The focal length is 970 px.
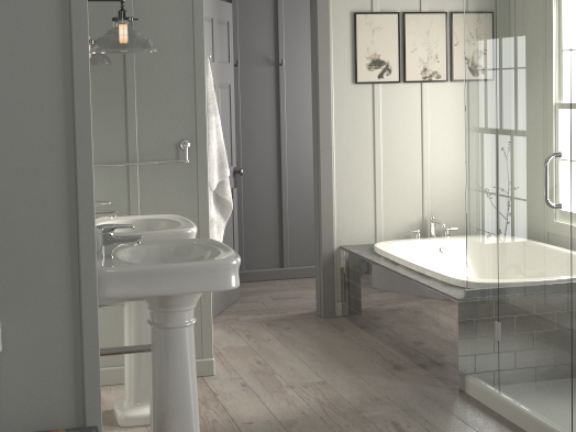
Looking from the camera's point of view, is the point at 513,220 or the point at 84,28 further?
the point at 513,220

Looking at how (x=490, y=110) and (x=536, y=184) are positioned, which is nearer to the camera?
(x=536, y=184)

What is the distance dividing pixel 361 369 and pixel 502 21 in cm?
200

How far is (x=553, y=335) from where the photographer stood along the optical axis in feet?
13.4

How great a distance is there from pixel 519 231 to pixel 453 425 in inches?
35.6

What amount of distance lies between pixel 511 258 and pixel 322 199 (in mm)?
2092

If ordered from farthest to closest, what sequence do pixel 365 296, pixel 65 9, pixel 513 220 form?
pixel 365 296, pixel 513 220, pixel 65 9

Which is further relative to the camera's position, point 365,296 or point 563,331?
point 365,296

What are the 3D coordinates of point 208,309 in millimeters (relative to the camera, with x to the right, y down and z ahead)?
(-420, 487, 5120)

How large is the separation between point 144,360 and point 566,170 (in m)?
2.01

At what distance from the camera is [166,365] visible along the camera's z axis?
3.64 m

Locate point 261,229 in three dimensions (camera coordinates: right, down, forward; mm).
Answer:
(-212, 100, 7594)

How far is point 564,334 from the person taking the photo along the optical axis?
4011 millimetres

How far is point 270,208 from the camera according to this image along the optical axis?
760 cm

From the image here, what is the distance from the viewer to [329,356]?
5.50 meters

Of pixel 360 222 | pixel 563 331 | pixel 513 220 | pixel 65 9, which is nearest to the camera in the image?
pixel 65 9

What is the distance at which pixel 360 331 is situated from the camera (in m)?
6.05

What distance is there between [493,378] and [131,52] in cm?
237

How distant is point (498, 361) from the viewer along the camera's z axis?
179 inches

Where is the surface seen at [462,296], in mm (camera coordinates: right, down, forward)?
(850, 389, 4849)

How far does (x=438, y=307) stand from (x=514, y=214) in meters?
0.87

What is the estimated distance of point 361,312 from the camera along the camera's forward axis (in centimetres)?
610

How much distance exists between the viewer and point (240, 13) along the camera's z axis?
7338 millimetres
